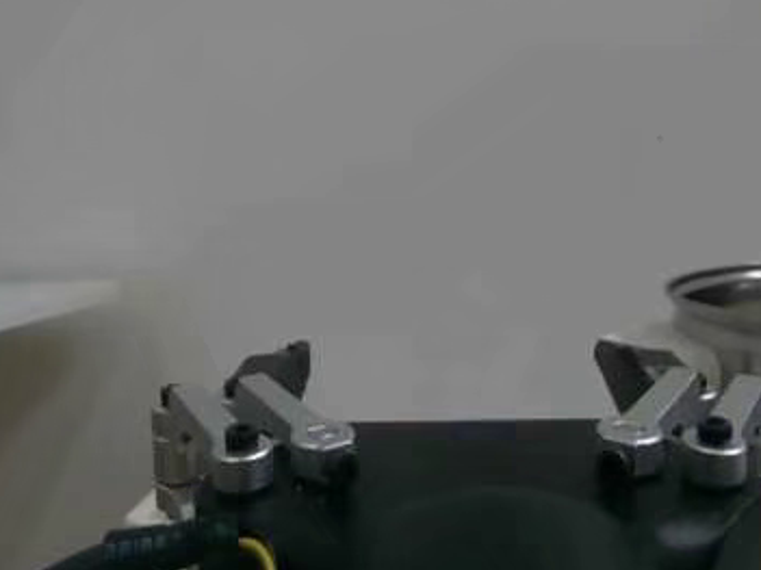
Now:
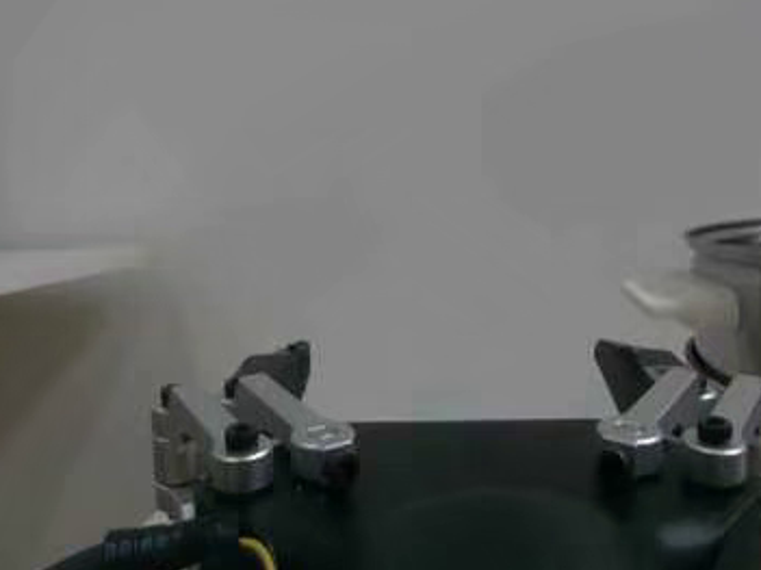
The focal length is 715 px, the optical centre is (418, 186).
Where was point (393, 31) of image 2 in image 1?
[375, 64]
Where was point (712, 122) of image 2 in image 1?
[694, 159]
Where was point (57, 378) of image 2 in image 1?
[28, 413]
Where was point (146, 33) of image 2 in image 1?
[124, 63]
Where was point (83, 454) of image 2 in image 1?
[54, 491]
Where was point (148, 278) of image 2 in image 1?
[123, 312]
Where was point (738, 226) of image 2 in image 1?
[720, 273]
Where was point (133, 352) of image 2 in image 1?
[107, 387]
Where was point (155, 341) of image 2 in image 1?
[129, 376]
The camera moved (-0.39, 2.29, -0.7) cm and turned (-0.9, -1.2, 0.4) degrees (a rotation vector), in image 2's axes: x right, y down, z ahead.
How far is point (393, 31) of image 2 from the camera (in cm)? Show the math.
Same point in image 1: (375, 64)
Lens distortion: small
With the camera's turn undone = (375, 64) rotated by (0.9, 1.2, -0.4) degrees = (389, 53)
Disparity in y = 53 - 31 = 22 px
Pixels from centre = 53 - 186 = -133 px
Depth = (focal length · move down - pixels from centre · move ahead) / disparity = (715 · 2.29 - (-133) · (-0.7)) / 22 = (1637.35 - 93.1) / 22 = 1544.25 / 22 = 70.2 cm
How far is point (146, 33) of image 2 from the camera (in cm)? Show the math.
Same point in image 1: (124, 63)
Lens distortion: small
With the camera's turn undone = (124, 63) rotated by (0.9, 1.2, -0.4) degrees = (140, 54)
Disparity in y = 54 - 33 = 21 px
Pixels from centre = 54 - 186 = -132 px
Depth = (focal length · move down - pixels from centre · move ahead) / disparity = (715 · 2.29 - (-132) · (-0.7)) / 21 = (1637.35 - 92.4) / 21 = 1544.95 / 21 = 73.6 cm
